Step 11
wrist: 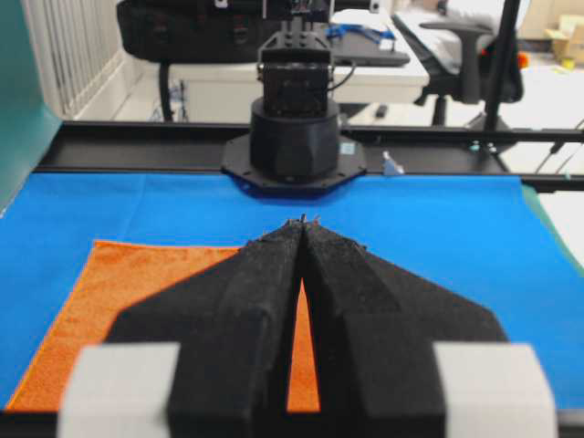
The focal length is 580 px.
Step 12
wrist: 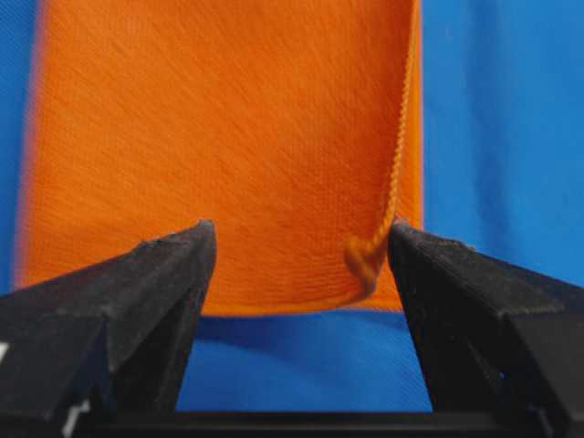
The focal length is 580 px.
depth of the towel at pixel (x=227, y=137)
~21.3 cm
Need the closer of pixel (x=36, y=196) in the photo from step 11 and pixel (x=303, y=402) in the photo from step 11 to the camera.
Pixel (x=303, y=402) in the photo from step 11
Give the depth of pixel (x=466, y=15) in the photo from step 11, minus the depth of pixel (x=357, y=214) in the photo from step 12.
170.3 cm
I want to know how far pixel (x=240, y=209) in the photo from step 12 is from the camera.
~20.7 cm
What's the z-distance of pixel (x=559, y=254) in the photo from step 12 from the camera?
~21.4 cm
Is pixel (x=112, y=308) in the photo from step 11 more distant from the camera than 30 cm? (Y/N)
Y
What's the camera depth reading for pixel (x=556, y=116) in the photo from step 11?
~310.6 cm
